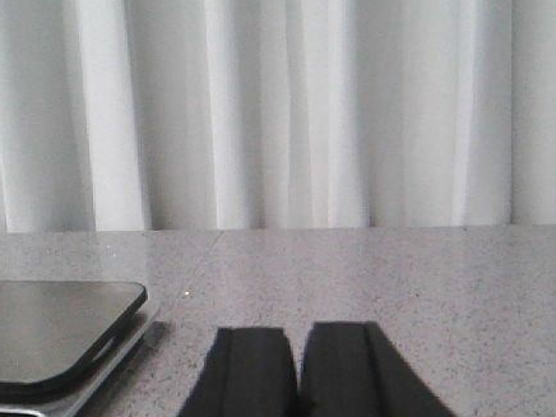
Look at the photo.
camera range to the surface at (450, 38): 69 cm
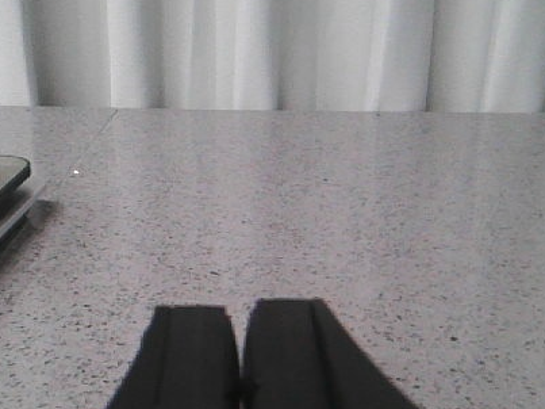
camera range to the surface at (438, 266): 41 cm
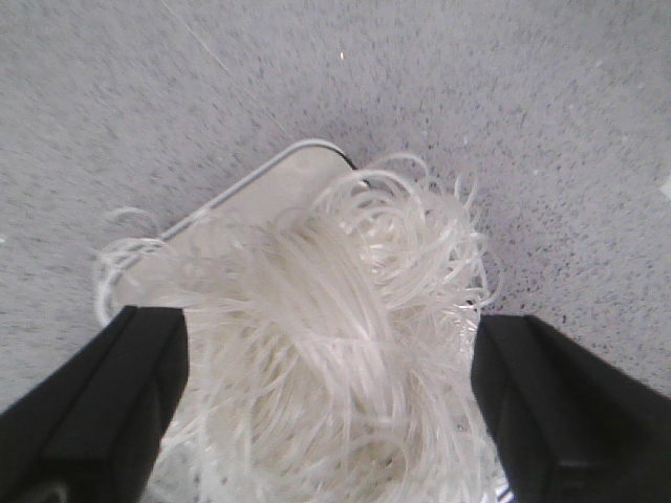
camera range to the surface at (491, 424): 10 cm
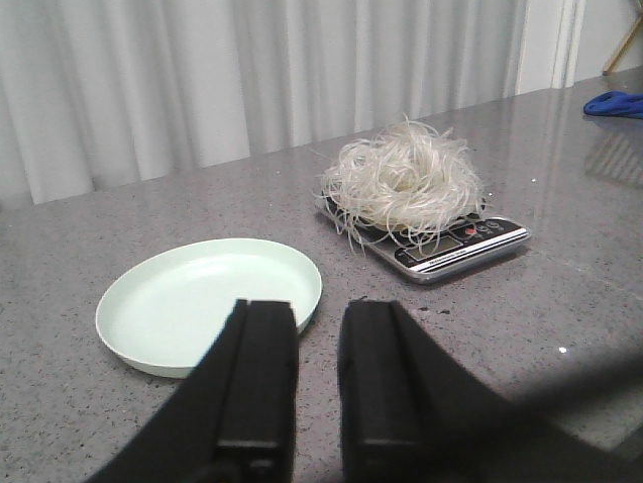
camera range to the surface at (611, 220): 54 cm
